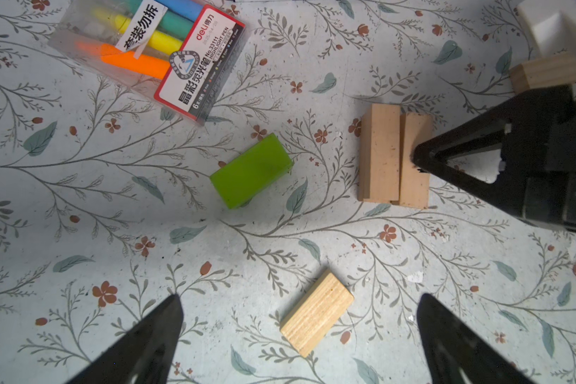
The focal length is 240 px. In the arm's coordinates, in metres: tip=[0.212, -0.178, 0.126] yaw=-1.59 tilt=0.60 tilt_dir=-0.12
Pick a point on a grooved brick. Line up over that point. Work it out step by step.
Grooved brick: pixel (317, 313)
Where the gripper would land: (287, 253)
Gap right in the image ≈ 0.025 m
Gap up in the image ≈ -0.043 m
Image right, in the arm's axes = (cos(yaw), sin(yaw)) = (cos(-1.59), sin(-1.59)) = (-0.019, -1.000)
Image up, in the arm's axes = (-sin(yaw), cos(yaw)) = (1.000, -0.019)
Move = gap right * image right + gap up * image up = 0.025 * (-0.019, -1.000) + (-0.043) * (1.000, -0.019) = (-0.043, -0.024) m
New position = tip + move = (0.212, -0.178) + (-0.043, -0.024) = (0.169, -0.202) m
Length of the move = sqrt((-0.043)^2 + (-0.024)^2) = 0.049 m
Lined up before the move (within 0.02 m)? 0.049 >= 0.02, so no
